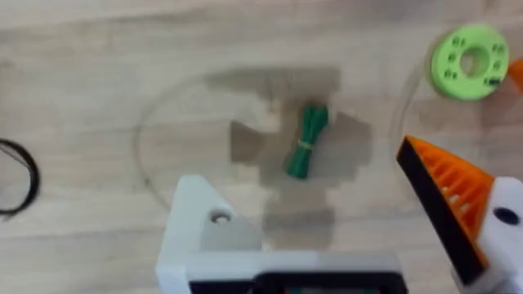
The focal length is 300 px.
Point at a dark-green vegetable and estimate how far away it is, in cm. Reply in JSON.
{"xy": [305, 140], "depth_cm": 40.0}
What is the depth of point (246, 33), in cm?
40.6
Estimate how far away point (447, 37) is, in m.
0.40
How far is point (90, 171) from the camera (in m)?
0.42
